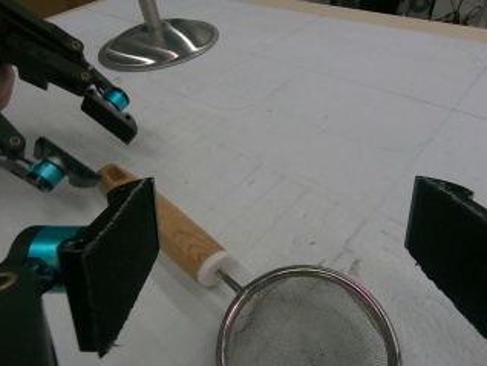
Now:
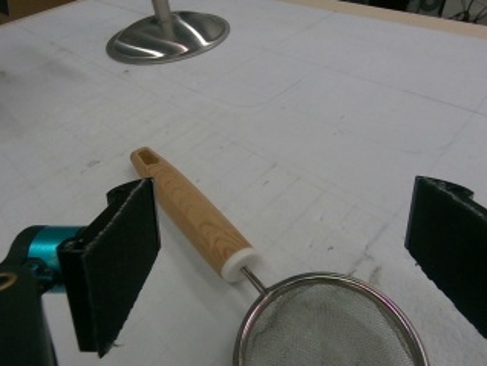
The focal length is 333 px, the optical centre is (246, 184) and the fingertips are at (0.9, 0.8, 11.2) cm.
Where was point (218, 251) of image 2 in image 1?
[192, 257]
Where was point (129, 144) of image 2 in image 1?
[120, 149]
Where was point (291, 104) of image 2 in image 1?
[277, 107]
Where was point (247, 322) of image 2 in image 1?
[227, 319]
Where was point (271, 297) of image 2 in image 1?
[249, 295]
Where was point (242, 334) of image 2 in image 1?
[223, 331]
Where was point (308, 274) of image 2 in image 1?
[285, 268]
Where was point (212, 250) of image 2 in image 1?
[186, 256]
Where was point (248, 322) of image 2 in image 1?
[229, 319]
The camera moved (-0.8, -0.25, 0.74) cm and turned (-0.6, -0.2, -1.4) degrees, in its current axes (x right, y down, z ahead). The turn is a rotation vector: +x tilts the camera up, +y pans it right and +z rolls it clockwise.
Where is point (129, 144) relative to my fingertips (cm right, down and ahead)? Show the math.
In image 1: (120, 149)
Lens distortion: small
Without the rotation = (120, 149) rotated by (0.6, 0.2, 1.4) degrees = (122, 142)
Parallax in x = 122 - 129 = -7 px, too small to triangulate
Depth ≈ 25.2 cm
Right of the camera = (x - centre x) × depth / focal length = (129 - 246) × 25.2 / 333 = -8.9 cm
Down from the camera = (y - centre y) × depth / focal length = (144 - 184) × 25.2 / 333 = -3.0 cm
From the fingertips = (right, down, depth) - fingertips = (-8.9, -3.0, 25.2) - (0.9, 0.8, 11.2) = (-9.8, -3.8, 14.0) cm
Would closing now pinch that exact spot? no
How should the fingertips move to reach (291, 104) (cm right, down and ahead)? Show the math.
In image 1: (277, 107)
Lens distortion: small
Without the rotation = (277, 107) rotated by (0.6, 0.2, 1.4) degrees = (280, 104)
Parallax in x = 280 - 291 = -11 px
Pixels from centre = 280 - 246 = 34 px
Depth = (focal length × move right - pixels from centre × move ahead) / parallax = (333 × (-0.8) - 34 × 0.74) / (-11) = (-266.4 - 25.16) / (-11) = -291.56 / (-11) = 26.5 cm
Right of the camera = (x - centre x) × depth / focal length = (291 - 246) × 26.5 / 333 = 3.6 cm
Down from the camera = (y - centre y) × depth / focal length = (104 - 184) × 26.5 / 333 = -6.4 cm
From the fingertips = (right, down, depth) - fingertips = (3.6, -6.4, 26.5) - (0.9, 0.8, 11.2) = (2.7, -7.2, 15.3) cm
Would closing now pinch that exact spot? no
